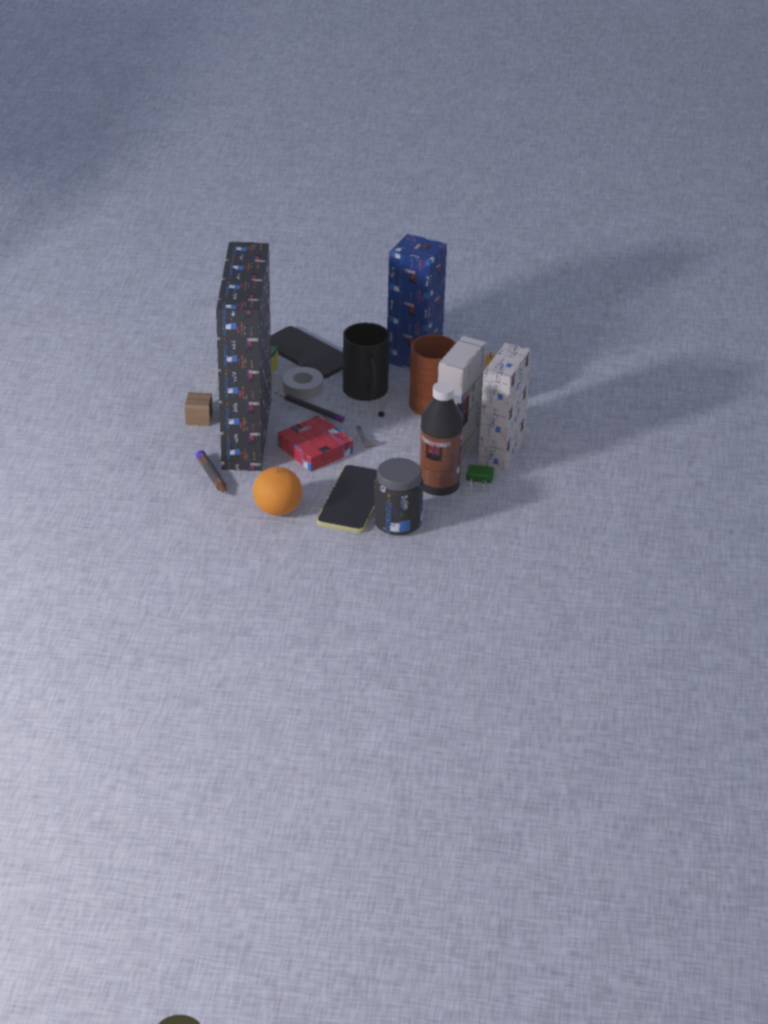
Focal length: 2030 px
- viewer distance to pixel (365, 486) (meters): 3.00
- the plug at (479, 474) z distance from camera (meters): 3.02
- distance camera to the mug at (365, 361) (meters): 3.15
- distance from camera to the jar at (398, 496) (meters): 2.87
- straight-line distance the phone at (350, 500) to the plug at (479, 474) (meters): 0.20
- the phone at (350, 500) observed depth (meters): 2.97
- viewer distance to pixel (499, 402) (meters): 2.98
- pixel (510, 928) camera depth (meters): 2.33
